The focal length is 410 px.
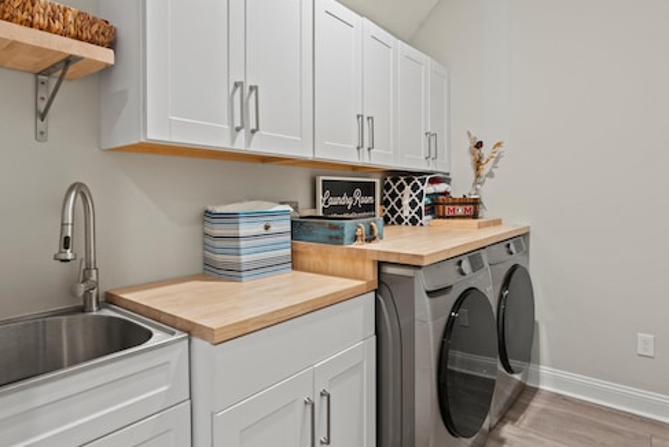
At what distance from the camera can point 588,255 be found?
8.47ft

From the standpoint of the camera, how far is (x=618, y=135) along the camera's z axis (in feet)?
8.02

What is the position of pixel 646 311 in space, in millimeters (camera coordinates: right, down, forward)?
(1777, 496, 2439)

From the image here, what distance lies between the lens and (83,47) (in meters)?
1.16

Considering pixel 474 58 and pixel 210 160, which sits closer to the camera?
pixel 210 160

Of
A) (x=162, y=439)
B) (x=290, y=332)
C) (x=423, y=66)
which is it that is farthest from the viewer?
(x=423, y=66)

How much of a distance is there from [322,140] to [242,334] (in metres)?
1.05

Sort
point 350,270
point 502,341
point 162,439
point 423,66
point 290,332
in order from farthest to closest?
point 423,66, point 502,341, point 350,270, point 290,332, point 162,439

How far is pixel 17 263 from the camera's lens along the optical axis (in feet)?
4.20

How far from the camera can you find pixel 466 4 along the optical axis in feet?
9.54

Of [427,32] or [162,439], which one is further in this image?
[427,32]

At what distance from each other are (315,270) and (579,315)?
1836mm

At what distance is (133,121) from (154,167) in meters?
0.36

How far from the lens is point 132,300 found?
1350 millimetres

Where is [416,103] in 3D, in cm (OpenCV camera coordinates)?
(54, -78, 267)

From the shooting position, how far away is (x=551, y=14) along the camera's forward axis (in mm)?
2615

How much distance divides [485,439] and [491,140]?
72.9 inches

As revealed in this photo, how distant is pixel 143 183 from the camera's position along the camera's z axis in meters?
1.59

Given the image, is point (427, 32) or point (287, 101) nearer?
point (287, 101)

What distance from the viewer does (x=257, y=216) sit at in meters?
1.66

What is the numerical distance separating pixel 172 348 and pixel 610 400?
2.60 metres

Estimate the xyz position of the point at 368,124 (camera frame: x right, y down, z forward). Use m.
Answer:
(0.19, -0.54, 2.23)

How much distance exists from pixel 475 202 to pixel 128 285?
2.15m
